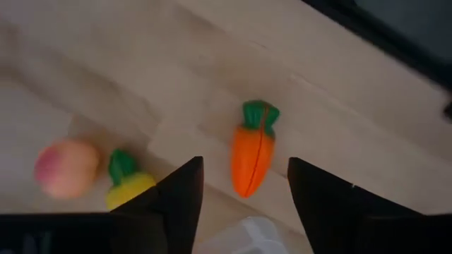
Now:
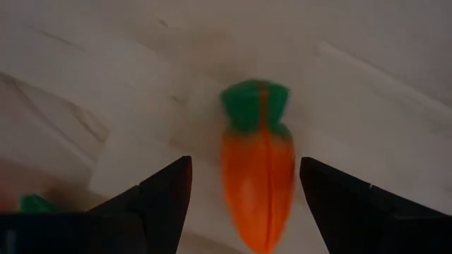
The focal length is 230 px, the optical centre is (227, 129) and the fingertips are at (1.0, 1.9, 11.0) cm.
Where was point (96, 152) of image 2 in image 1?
[153, 128]
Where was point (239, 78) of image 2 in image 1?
[246, 94]
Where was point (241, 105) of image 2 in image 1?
[251, 114]
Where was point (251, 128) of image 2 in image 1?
[253, 127]
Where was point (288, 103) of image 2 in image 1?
[278, 118]
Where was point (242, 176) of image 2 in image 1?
[243, 154]
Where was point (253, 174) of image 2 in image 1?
[249, 154]
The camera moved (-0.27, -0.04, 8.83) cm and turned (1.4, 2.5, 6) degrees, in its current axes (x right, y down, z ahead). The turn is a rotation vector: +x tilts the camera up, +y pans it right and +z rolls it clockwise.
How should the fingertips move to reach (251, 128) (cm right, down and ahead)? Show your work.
Same point in image 1: (253, 127)
Lens distortion: small
Without the rotation = (253, 127) rotated by (-1.4, -2.5, -6) degrees = (243, 130)
Disparity in x = 243 - 251 = -8 px, too small to triangulate
Estimated depth ≈ 11.2 cm
Right of the camera = (x - centre x) × depth / focal length = (251 - 227) × 11.2 / 230 = 1.2 cm
Down from the camera = (y - centre y) × depth / focal length = (128 - 129) × 11.2 / 230 = 0.0 cm
From the fingertips = (right, down, depth) - fingertips = (1.2, 0.0, 11.2) - (1.0, 1.9, 11.0) = (0.2, -1.9, 0.2) cm
Between the fingers? maybe
